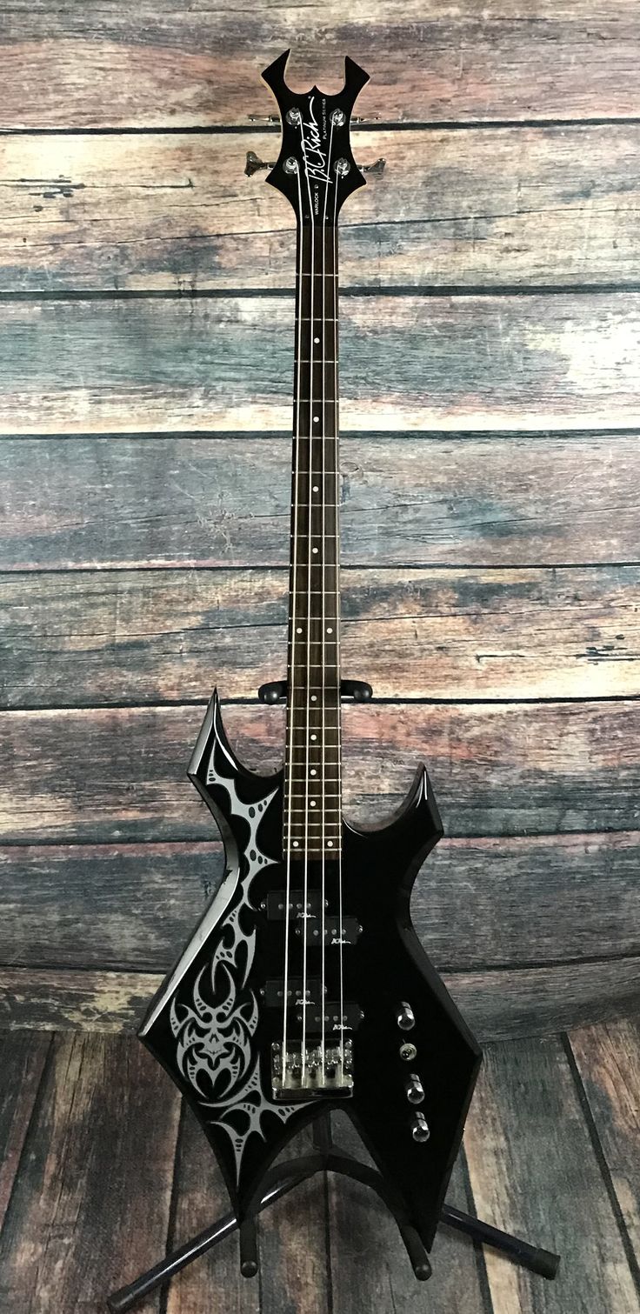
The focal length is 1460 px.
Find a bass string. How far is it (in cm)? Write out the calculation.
Position in the image: (311, 447)
Opposite edges: (305, 144), (305, 1071)
Span in pixels = 1071 - 144 = 927 px
Physical span ~ 95.0 cm
Distance = focal length * physical span / span in pixels = 1460 * 95.0 / 927 = 149.6 cm
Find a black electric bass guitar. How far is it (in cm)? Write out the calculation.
Position in the image: (297, 862)
Opposite edges: (279, 62), (426, 1239)
Span in pixels = sqrt((426 - 279)**2 + (1239 - 62)**2) = 1186 px
Physical span ~ 122.2 cm
Distance = focal length * physical span / span in pixels = 1460 * 122.2 / 1186 = 150.4 cm
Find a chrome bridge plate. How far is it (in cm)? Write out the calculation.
Position in the image: (311, 1071)
Opposite edges: (271, 1075), (351, 1067)
Span in pixels = sqrt((351 - 271)**2 + (1075 - 1067)**2) = 80 px
Physical span ~ 8.3 cm
Distance = focal length * physical span / span in pixels = 1460 * 8.3 / 80 = 151.5 cm
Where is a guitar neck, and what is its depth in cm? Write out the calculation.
Position in the image: (316, 555)
Opposite edges: (310, 854), (316, 229)
Span in pixels = sqrt((316 - 310)**2 + (854 - 229)**2) = 625 px
Physical span ~ 63.4 cm
Distance = focal length * physical span / span in pixels = 1460 * 63.4 / 625 = 148.1 cm
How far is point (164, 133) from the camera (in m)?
1.623
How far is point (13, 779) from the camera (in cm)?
183.7
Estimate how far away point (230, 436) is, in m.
1.721
